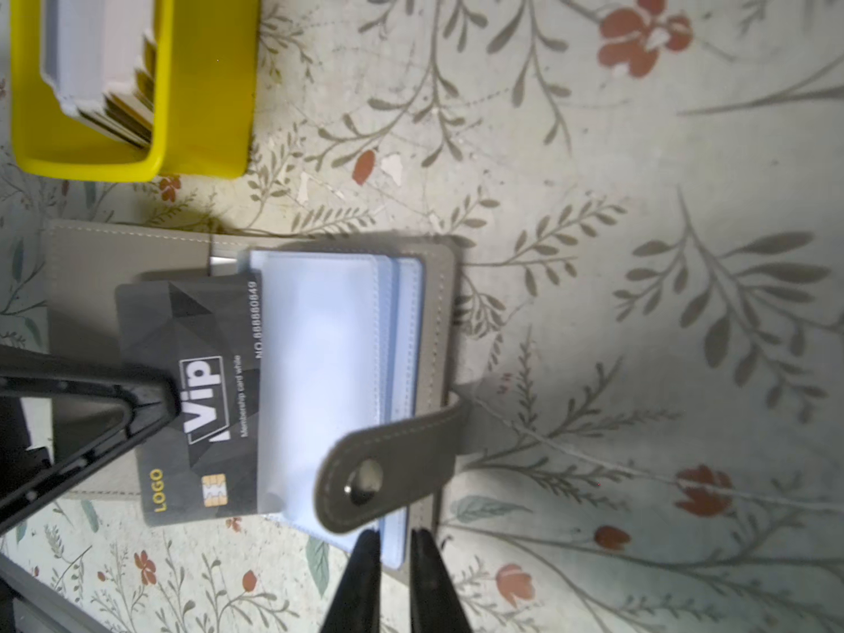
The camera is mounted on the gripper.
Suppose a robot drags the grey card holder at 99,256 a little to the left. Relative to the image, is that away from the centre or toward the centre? away from the centre
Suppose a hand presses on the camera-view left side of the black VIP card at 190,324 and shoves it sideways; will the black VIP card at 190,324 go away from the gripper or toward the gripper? toward the gripper
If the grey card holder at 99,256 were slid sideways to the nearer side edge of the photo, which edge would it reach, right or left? left
